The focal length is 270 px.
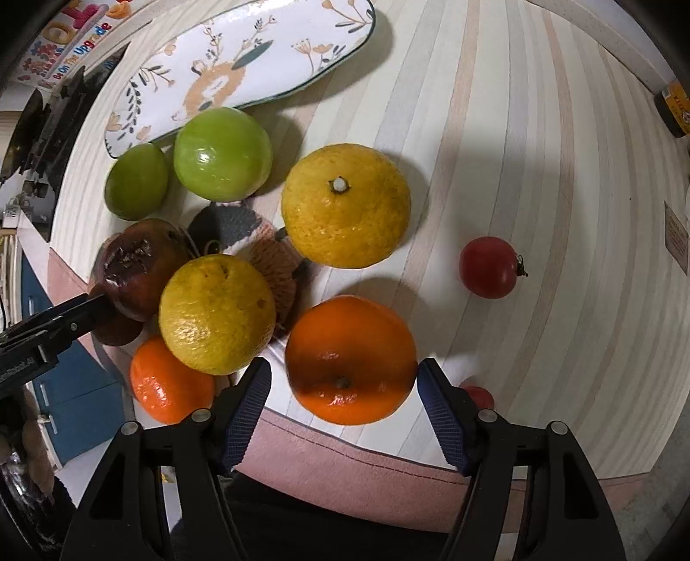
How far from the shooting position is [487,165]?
0.129 meters

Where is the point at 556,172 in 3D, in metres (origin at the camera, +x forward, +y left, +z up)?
(0.119, -0.139, 0.079)

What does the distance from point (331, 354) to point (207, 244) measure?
123 mm

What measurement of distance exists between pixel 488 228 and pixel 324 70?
0.132 metres

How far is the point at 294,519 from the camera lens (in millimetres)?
158

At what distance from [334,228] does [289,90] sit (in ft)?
0.322

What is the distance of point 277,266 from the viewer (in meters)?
0.155

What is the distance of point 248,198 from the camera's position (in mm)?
156

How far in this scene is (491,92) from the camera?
122 millimetres

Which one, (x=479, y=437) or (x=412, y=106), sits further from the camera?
(x=412, y=106)

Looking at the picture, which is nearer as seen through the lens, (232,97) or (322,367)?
(322,367)

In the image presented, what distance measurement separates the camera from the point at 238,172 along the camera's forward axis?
0.386 ft

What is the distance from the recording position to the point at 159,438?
6.0 cm

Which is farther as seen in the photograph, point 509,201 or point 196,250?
point 196,250

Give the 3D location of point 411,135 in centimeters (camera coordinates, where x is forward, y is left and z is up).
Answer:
(13.6, -4.1, 9.4)

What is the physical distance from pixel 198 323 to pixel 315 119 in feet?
0.456

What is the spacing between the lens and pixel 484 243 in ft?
0.374
